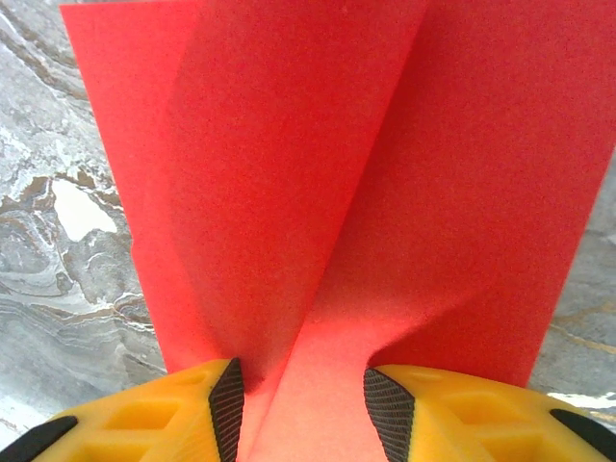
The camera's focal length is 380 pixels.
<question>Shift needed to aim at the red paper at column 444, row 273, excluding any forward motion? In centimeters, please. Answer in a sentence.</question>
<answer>For the TCP to aim directly at the red paper at column 444, row 273, the required in-plane correction is 2.2 centimeters to the right and 3.8 centimeters up.</answer>
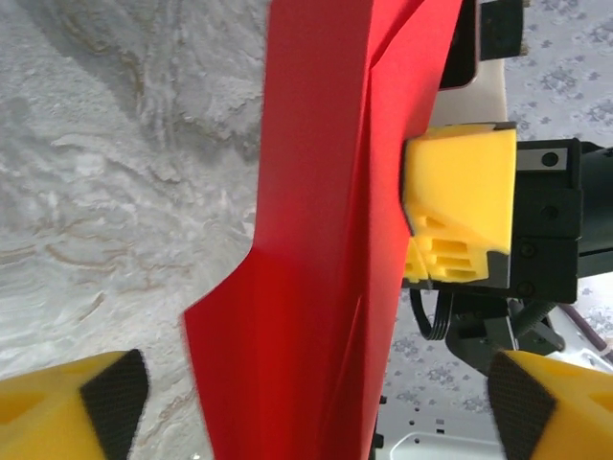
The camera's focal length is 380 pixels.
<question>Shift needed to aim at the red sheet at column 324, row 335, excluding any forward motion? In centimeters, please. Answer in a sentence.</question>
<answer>For the TCP to aim directly at the red sheet, the required in-plane correction is 0.2 centimeters to the right and 1.5 centimeters up.</answer>
